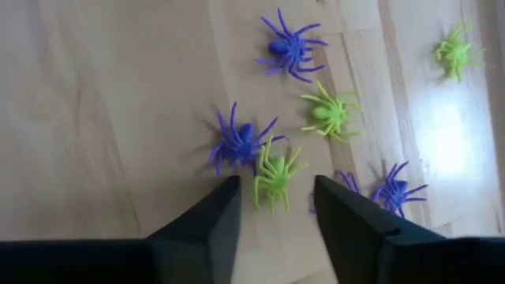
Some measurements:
To tow the bright green spider at x=330, y=113 toward the nearer side edge of the picture, do you pull it right?
A) no
B) yes
Answer:
B) yes
Turn the image a quarter turn counterclockwise. Which of the bright green spider at x=330, y=113 or the purple spider at x=288, y=48 would then be further left?
A) the purple spider
B) the bright green spider
Answer:
A) the purple spider
